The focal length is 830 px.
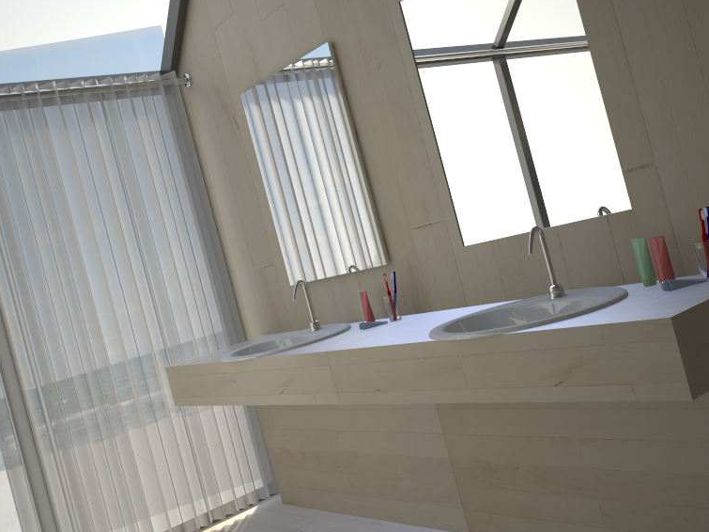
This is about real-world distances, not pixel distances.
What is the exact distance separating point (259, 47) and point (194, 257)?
101 cm

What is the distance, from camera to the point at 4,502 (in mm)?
12515

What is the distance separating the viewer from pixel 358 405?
3.28 m

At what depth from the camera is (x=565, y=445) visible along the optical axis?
2538 millimetres

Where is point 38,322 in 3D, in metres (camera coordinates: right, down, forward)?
(-1.30, 0.23, 3.36)

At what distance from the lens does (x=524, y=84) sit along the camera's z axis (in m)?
2.53

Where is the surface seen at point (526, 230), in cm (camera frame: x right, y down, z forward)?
(54, -11, 265)

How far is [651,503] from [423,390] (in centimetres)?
70

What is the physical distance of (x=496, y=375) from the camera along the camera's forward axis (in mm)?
2141

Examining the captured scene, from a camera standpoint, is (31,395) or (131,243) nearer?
(31,395)

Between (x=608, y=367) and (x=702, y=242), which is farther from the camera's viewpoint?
(x=702, y=242)

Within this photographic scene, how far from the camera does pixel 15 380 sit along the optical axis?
3.29 meters

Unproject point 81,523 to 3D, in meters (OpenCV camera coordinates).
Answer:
(-1.13, 1.06, 3.41)

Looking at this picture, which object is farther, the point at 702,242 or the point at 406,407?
the point at 406,407

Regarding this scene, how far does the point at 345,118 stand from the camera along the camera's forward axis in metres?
3.14

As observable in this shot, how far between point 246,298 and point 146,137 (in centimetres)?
89

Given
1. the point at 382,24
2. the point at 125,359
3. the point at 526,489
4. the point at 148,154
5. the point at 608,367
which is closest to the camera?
the point at 608,367

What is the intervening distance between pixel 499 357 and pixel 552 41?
954 millimetres

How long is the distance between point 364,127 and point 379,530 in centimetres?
153

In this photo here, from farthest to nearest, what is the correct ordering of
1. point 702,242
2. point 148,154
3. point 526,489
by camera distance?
point 148,154 → point 526,489 → point 702,242

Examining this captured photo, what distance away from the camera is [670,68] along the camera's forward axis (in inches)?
85.9

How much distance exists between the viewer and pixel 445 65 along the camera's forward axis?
108 inches

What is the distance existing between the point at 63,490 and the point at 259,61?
1951mm
